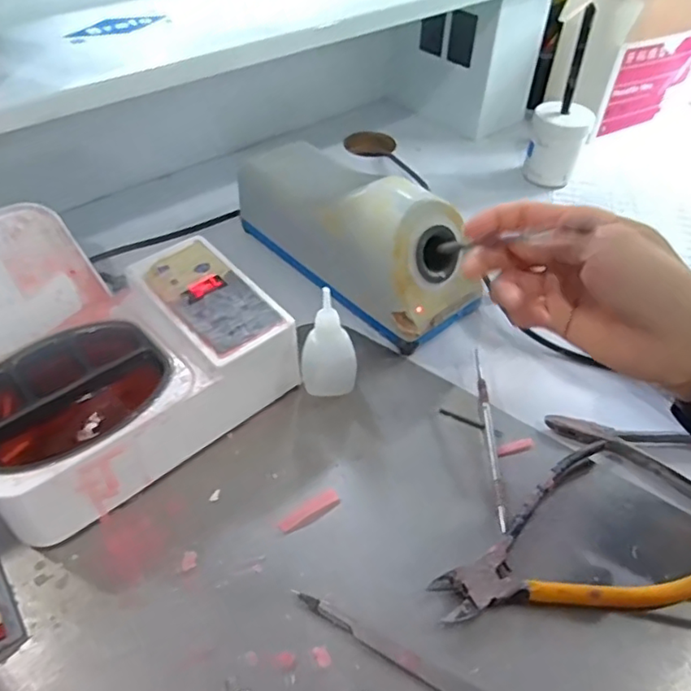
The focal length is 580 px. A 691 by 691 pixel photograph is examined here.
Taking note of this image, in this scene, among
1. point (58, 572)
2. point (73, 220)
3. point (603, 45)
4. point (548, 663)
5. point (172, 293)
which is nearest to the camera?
point (548, 663)

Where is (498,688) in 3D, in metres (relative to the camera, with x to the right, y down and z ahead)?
(0.071, 0.159, 0.267)

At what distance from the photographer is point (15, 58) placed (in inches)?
14.61

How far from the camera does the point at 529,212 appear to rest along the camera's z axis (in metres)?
0.34

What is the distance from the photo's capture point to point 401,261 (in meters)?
0.39

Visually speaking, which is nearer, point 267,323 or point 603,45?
point 267,323

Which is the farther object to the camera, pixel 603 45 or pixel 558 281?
pixel 603 45

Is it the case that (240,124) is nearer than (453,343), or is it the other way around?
(453,343)

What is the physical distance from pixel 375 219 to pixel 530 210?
10.5 centimetres

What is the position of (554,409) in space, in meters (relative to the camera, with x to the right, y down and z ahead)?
(0.142, 0.043, 0.390)

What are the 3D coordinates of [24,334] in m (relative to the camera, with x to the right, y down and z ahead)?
(-0.214, -0.007, 0.384)

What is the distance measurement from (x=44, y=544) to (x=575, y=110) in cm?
58.1

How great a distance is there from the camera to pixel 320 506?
1.093ft

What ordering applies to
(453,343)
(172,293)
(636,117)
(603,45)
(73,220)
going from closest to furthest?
1. (172,293)
2. (453,343)
3. (73,220)
4. (603,45)
5. (636,117)

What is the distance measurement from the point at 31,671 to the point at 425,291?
0.31 meters

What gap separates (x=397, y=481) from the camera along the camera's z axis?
0.35 metres

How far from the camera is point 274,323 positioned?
356 mm

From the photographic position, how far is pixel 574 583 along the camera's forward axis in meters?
0.30

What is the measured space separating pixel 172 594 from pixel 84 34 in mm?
379

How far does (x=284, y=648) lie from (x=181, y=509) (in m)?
0.10

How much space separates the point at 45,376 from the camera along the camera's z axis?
337mm

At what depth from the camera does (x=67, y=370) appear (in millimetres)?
341

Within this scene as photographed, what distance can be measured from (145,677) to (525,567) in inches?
7.80
